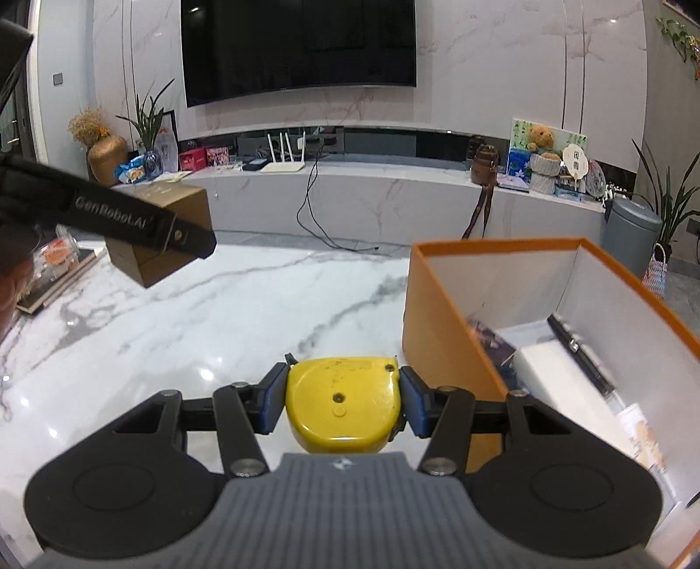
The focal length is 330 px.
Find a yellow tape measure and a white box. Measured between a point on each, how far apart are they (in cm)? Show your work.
Yellow tape measure: at (344, 403), depth ≈ 11.5 cm
White box: at (551, 363), depth ≈ 25.4 cm
Offset in the image plane ≈ 19.2 cm
Depth offset = 25.4 - 11.5 = 13.9 cm
Straight-line distance = √(offset in the image plane² + depth offset²) = √(19.2² + 13.9²) = 23.7 cm
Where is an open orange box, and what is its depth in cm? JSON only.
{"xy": [442, 307], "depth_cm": 20.7}
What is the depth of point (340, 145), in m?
1.450
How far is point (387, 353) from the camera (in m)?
0.326
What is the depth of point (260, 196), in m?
1.445
